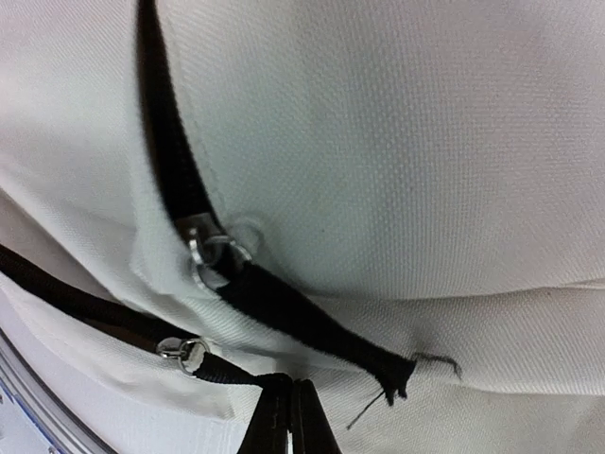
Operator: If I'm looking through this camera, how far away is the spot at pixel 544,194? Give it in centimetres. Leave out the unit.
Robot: 8.0
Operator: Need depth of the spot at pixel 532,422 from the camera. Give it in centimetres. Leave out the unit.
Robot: 9.2
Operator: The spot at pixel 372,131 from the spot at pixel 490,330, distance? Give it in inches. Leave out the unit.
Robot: 3.0
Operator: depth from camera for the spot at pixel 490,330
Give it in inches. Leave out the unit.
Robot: 3.6
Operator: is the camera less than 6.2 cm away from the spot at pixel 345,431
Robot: no
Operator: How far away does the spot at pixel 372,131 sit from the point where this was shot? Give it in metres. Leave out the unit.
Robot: 0.090
